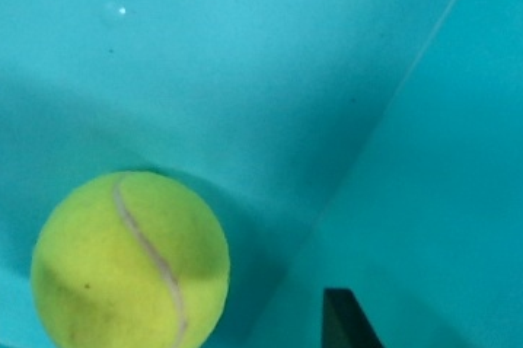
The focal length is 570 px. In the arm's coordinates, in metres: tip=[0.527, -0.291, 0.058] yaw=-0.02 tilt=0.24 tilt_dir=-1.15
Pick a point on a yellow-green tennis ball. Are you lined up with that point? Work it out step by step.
Yellow-green tennis ball: pixel (131, 264)
Going straight down, the gripper lands at: (161, 294)
Error right in the image ≈ -0.008 m
Error up in the image ≈ 0.009 m
Image right, in the arm's axes = (cos(yaw), sin(yaw)) = (cos(-0.02), sin(-0.02)) = (1.000, -0.020)
Image up, in the arm's axes = (-sin(yaw), cos(yaw)) = (0.020, 1.000)
Move = error right * image right + error up * image up = -0.008 * (1.000, -0.020) + 0.009 * (0.020, 1.000) = (-0.008, 0.009) m
New position = tip + move = (0.527, -0.291) + (-0.008, 0.009) = (0.519, -0.282) m
Distance to move = sqrt((-0.008)^2 + 0.009^2) = 0.012 m
Lined up (within 0.02 m)? 0.012 < 0.02, so yes
